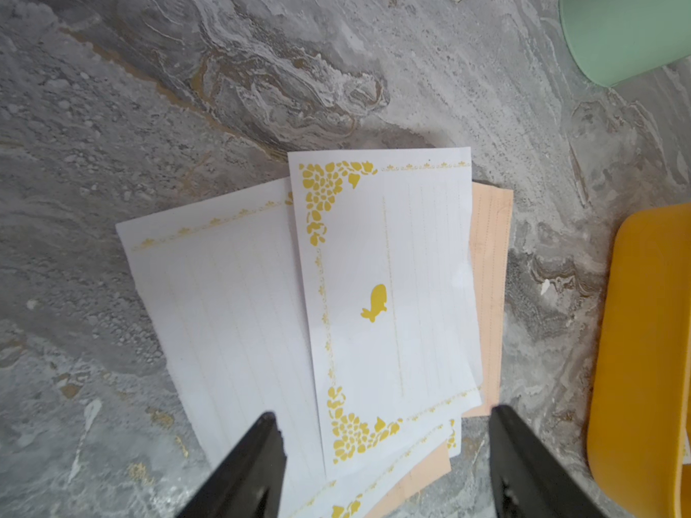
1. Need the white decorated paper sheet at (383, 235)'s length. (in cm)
14.8 cm.
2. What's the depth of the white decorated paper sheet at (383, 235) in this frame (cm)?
17.9 cm.
